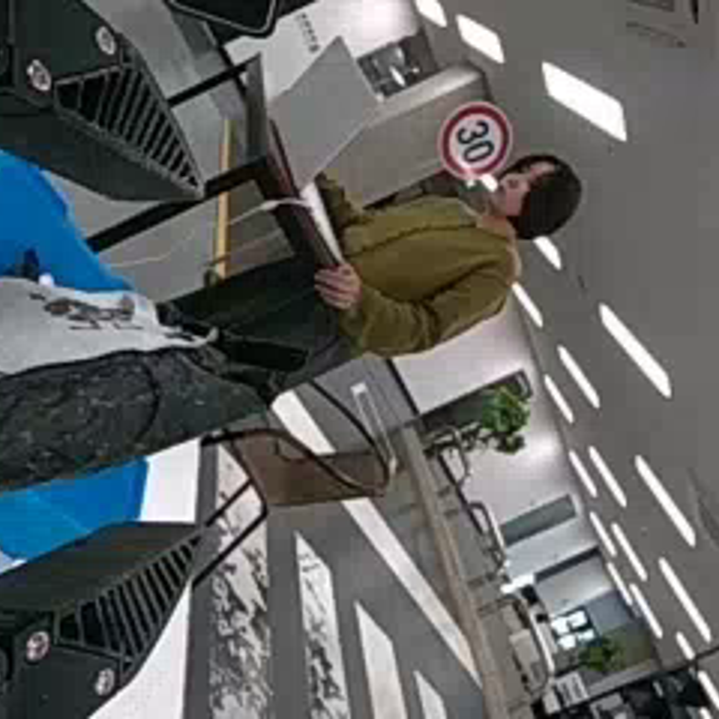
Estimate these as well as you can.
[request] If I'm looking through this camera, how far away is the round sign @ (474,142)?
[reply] 387 centimeters.
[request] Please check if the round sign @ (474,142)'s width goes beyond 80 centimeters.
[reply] No.
